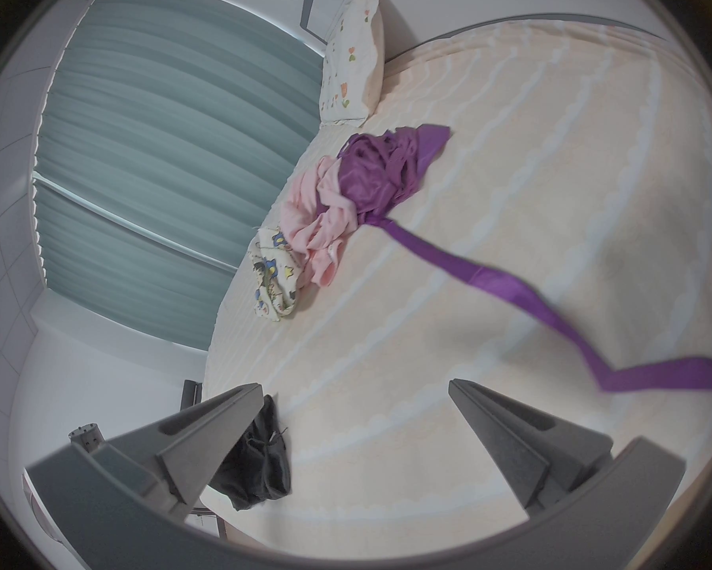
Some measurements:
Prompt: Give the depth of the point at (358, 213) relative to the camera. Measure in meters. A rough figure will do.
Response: 0.29 m

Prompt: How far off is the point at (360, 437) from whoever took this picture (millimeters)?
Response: 171 mm

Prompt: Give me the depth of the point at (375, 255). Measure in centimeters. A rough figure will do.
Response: 25 cm

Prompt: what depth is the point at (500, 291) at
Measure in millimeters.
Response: 126 mm

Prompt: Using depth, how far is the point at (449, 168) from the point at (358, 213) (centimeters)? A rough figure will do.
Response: 14 cm

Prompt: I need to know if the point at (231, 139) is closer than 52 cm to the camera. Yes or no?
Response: no

